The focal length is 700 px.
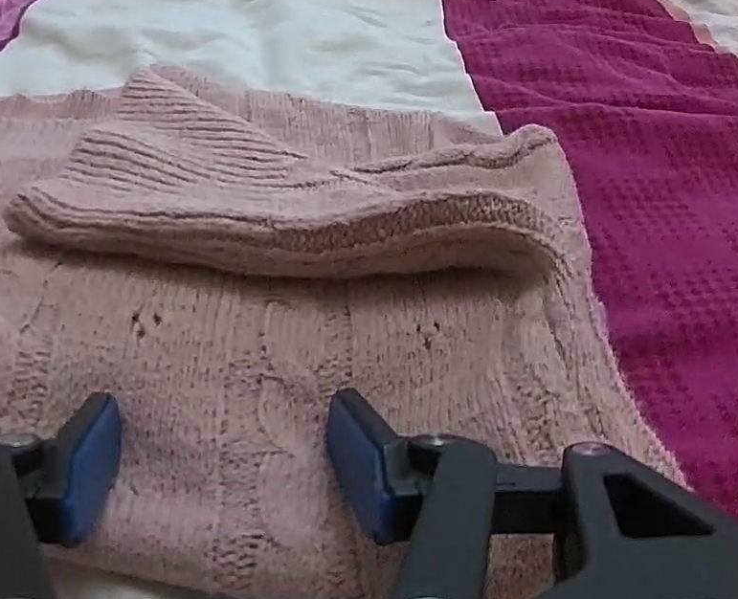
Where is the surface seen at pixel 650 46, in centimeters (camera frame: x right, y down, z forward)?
(17.1, -14.1, 37.8)

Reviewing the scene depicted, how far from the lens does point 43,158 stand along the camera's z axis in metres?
0.223

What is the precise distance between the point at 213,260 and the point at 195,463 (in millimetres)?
58

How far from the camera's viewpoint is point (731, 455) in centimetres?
17.0

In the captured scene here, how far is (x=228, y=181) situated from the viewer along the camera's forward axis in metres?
0.203

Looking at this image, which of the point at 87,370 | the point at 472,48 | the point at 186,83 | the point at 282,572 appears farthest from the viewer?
the point at 472,48

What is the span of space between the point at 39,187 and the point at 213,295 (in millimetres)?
61

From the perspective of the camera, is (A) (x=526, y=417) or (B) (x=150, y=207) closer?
(A) (x=526, y=417)

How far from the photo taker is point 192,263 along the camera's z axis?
7.25 inches

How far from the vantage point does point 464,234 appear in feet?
0.586

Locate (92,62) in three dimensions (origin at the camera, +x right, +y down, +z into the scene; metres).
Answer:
(-0.145, -0.127, 0.345)

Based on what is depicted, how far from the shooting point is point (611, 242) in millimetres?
248

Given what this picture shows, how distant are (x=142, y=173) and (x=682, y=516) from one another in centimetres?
17.6

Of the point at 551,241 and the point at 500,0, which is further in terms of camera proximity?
the point at 500,0

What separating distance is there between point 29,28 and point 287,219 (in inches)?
12.43

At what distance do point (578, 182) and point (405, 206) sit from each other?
5.02 inches

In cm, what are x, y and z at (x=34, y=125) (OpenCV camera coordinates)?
(-14.3, -7.5, 27.8)

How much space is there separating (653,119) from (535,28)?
0.150 meters

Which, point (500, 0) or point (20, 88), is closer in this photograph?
point (20, 88)

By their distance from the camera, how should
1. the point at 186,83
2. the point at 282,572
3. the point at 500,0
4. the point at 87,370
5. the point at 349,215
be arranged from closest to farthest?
the point at 282,572
the point at 87,370
the point at 349,215
the point at 186,83
the point at 500,0

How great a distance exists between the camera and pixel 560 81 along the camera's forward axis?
0.342 m

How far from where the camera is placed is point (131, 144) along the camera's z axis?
21.0cm

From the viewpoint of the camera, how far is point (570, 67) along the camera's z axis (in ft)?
1.139
